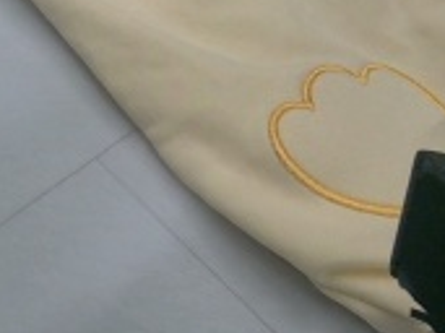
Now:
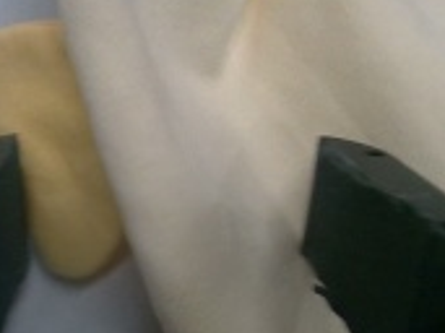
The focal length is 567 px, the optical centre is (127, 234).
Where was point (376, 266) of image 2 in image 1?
on the gripper
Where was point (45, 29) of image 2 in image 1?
out of view
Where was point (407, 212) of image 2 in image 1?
on the gripper
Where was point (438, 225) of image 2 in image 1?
on the gripper
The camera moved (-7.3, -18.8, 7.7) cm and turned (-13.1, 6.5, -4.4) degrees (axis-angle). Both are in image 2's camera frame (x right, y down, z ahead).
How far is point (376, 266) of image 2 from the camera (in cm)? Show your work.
In image 1: it moves with the camera, so can't triangulate
Estimated depth ≈ 8.3 cm
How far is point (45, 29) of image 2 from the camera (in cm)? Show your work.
In image 1: out of view, so can't triangulate
Estimated depth ≈ 10.3 cm
